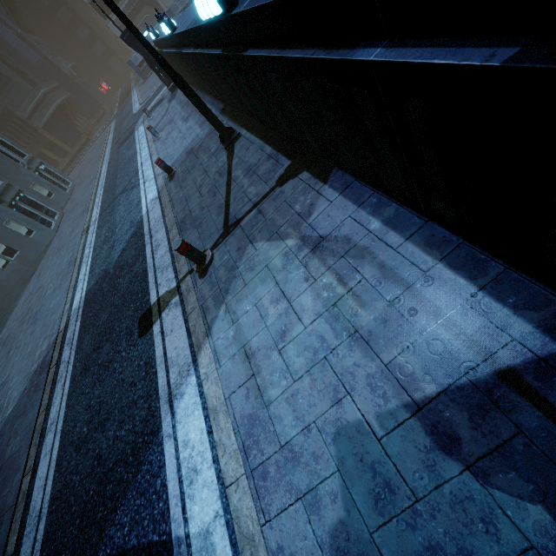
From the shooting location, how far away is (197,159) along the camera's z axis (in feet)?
25.8

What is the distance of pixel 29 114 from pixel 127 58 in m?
59.4

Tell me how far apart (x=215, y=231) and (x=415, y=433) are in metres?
4.43

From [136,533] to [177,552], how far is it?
2.46 ft

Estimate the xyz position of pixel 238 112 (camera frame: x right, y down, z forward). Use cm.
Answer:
(-108, -454, 762)

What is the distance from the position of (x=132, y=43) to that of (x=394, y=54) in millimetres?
17531

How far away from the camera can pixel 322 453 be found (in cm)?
240

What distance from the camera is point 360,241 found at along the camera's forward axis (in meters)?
3.19

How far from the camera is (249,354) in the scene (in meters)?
3.40

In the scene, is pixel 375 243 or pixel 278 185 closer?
pixel 375 243

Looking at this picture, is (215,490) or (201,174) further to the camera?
(201,174)

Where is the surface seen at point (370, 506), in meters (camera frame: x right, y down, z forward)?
(0.68, 1.68, 2.04)

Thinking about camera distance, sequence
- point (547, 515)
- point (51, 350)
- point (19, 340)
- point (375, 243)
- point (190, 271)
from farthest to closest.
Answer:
point (19, 340)
point (51, 350)
point (190, 271)
point (375, 243)
point (547, 515)

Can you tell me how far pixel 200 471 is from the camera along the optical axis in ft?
10.0

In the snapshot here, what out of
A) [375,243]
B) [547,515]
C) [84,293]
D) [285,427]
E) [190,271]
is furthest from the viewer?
[84,293]

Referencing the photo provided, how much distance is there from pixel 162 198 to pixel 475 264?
7853 mm

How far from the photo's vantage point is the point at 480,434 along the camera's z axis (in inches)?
73.6

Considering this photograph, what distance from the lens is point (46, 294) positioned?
11.1m

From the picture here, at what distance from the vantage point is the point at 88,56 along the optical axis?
5366 centimetres

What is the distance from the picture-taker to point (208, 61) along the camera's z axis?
5.74m

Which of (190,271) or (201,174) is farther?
(201,174)

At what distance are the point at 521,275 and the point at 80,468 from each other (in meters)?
6.28

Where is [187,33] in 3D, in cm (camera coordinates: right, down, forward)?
(-200, -539, 612)
